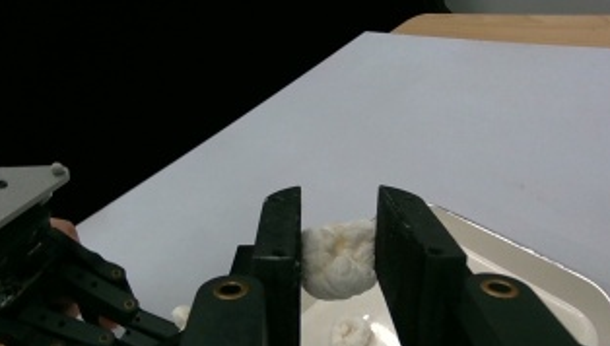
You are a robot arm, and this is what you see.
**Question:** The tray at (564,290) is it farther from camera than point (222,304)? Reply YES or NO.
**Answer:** YES

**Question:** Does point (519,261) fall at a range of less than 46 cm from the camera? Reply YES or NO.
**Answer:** YES

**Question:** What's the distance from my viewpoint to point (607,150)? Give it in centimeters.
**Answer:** 27.5 cm

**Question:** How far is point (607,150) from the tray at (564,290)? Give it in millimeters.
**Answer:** 122 mm

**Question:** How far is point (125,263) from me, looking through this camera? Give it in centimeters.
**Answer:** 41.2 cm

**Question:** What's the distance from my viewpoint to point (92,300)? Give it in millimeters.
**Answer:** 230 mm

